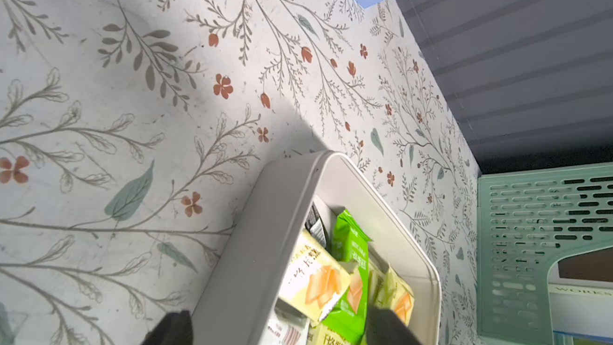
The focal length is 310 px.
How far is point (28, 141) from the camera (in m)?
0.141
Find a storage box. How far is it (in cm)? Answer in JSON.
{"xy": [236, 301], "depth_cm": 16.5}
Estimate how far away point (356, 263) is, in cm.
22.9
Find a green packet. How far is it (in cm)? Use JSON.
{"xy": [346, 320], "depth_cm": 23.5}
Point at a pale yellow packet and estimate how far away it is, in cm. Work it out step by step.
Position in the image: (314, 281)
Endpoints: (290, 304), (328, 254)
Apparent span = √((328 - 290)² + (304 - 254)²) = 63 px
Physical span ≈ 3.9 cm
Distance from the camera = focal length × physical span / apparent span = 310 × 3.9 / 63 = 19.2 cm
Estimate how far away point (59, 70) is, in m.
0.154
